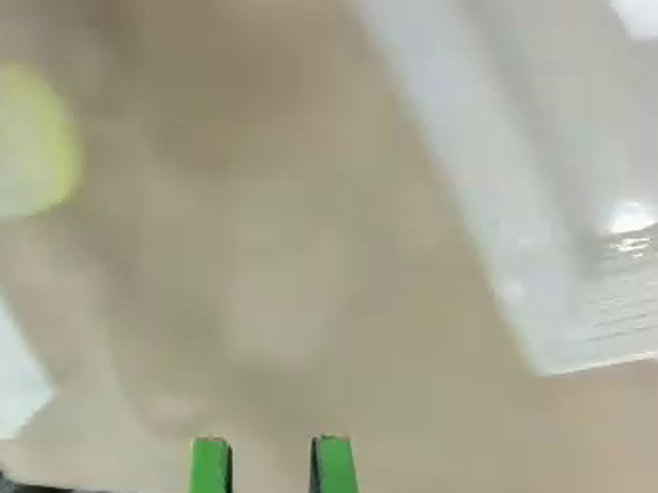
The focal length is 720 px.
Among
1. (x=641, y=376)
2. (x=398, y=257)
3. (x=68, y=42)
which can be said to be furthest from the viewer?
(x=68, y=42)

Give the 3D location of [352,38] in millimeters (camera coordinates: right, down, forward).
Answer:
(15, -116, 391)

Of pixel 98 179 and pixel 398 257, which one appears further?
pixel 98 179

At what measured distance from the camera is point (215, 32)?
433 millimetres

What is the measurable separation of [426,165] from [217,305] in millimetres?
216

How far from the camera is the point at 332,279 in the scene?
0.472 meters

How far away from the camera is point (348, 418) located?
0.521 metres

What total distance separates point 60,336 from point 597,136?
1.791 ft

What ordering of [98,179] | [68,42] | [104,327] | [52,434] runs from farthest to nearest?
1. [52,434]
2. [104,327]
3. [98,179]
4. [68,42]

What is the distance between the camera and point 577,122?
0.348 meters

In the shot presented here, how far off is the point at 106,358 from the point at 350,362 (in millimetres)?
279

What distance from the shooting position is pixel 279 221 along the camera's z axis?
47.6 cm

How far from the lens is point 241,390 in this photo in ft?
1.875

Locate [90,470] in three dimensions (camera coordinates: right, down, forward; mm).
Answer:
(-276, 261, 780)

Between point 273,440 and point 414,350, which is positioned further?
point 273,440

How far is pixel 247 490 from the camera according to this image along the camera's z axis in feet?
2.071

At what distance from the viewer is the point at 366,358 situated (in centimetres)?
48.9

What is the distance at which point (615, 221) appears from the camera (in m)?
0.358

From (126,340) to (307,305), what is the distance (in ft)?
0.710

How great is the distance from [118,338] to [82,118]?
0.694 ft

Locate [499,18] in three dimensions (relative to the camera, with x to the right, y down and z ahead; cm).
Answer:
(8.7, -11.4, 34.5)

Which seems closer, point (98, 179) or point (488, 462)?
point (488, 462)

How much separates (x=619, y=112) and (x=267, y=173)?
0.736ft
